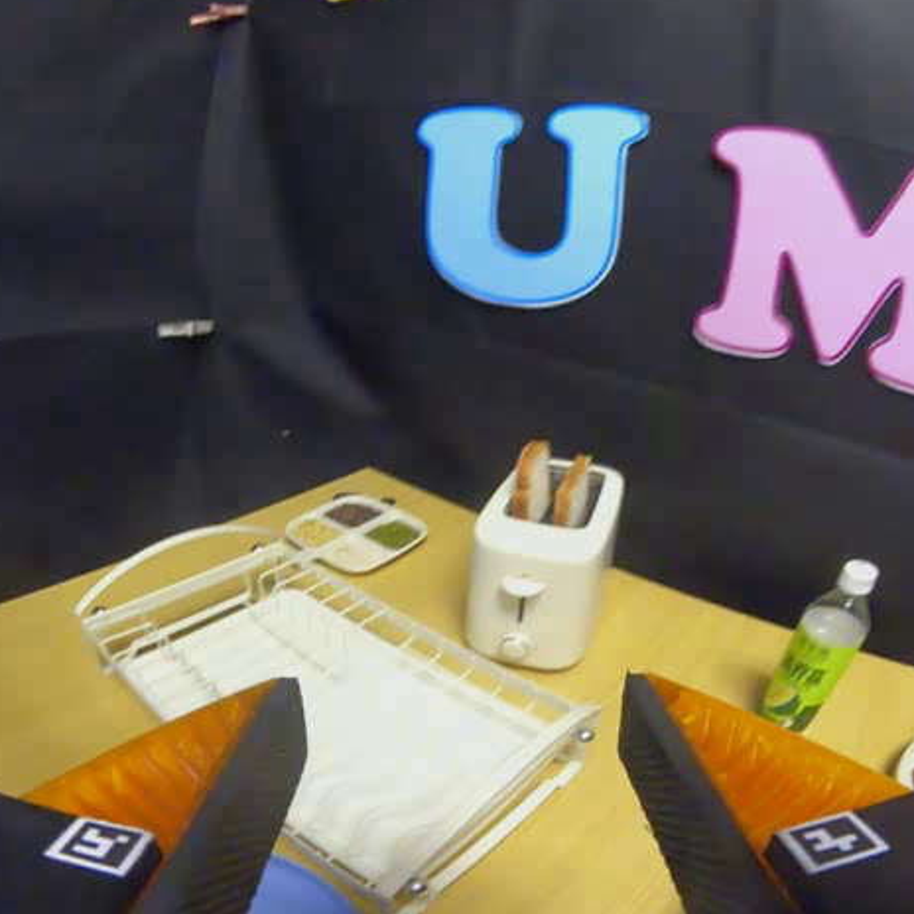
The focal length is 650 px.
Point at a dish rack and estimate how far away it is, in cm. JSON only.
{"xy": [446, 743], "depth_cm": 48.4}
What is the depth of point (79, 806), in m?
0.075
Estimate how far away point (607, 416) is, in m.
0.810
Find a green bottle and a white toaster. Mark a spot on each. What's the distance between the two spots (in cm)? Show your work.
Green bottle: at (830, 631), depth ≈ 44.1 cm
White toaster: at (532, 562), depth ≈ 54.6 cm
Offset in the image plane ≈ 24.0 cm
Depth offset = 54.6 - 44.1 = 10.5 cm
Total distance = sqrt(offset in the image plane^2 + depth offset^2) = sqrt(24.0^2 + 10.5^2) = 26.2 cm
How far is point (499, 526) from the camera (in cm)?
57.4
